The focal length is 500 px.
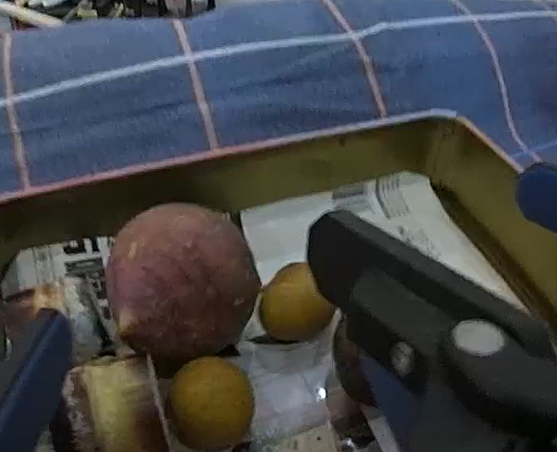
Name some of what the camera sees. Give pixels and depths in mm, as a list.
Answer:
- blue checked cloth (108, 121): 214 mm
- tin tray (212, 165): 181 mm
- large dull purple-red round fruit (182, 286): 133 mm
- short cut stub (112, 414): 115 mm

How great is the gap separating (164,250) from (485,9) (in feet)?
0.867

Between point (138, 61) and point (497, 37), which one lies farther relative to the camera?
point (497, 37)

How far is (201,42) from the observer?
22.7cm

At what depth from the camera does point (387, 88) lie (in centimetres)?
24.8

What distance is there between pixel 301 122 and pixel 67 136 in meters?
0.112

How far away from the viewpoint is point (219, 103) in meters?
0.226

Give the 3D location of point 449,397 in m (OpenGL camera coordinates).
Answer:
(0.022, -0.021, -0.056)

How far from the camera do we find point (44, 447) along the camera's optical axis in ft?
0.437

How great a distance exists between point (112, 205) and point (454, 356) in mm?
145

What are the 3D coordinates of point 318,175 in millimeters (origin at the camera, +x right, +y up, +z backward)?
(17, 21, -207)

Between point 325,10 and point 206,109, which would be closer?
point 206,109

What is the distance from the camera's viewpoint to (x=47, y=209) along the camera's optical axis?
0.539 feet

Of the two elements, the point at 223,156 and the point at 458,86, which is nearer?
the point at 223,156

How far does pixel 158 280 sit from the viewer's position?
13.3cm

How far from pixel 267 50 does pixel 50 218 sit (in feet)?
0.439

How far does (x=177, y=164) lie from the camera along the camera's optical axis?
173mm

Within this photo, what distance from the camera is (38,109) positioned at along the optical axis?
20.5cm
